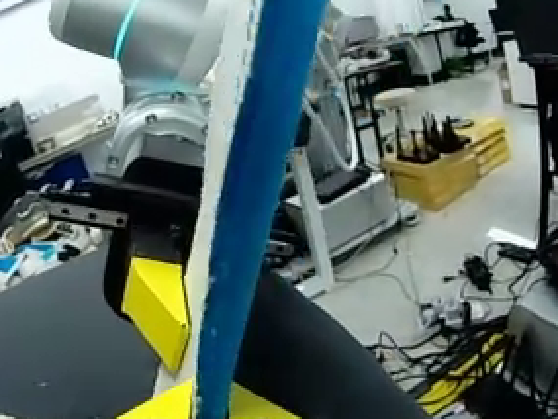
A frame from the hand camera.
Along the optical axis, the surface at (316, 224) is offset behind the surface at (535, 363) by 80.4 centimetres.
Measured from the camera, the surface at (372, 394) is 23.4 centimetres away.
Along the camera's viewing axis, the surface at (549, 91) is 122.4 centimetres out.
By my estimate, the surface at (163, 122) is 29.4 centimetres from the camera.
